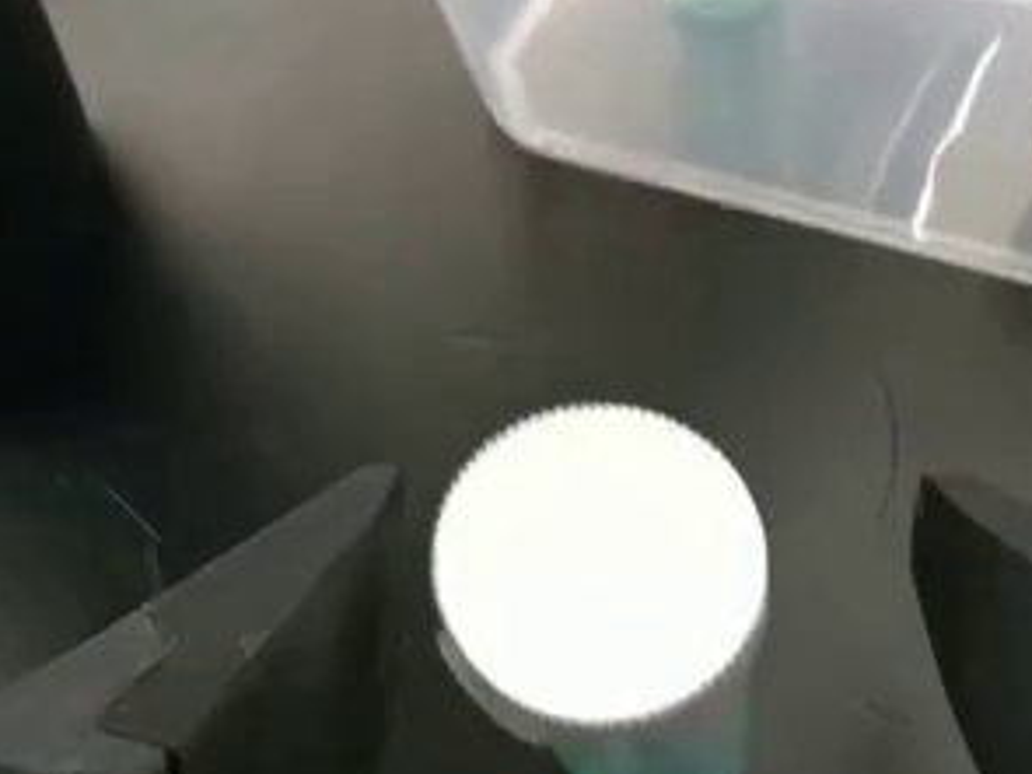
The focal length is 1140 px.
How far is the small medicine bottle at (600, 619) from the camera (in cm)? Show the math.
Actual size ≈ 2.6 cm
Opposite edges: (439, 619), (764, 619)
Apparent size = 764 - 439 = 325 px
Depth = focal length * actual size / apparent size = 1140 * 2.6 / 325 = 9.1 cm
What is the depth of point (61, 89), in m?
0.189
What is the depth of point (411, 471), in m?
0.166
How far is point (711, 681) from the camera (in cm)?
8.7
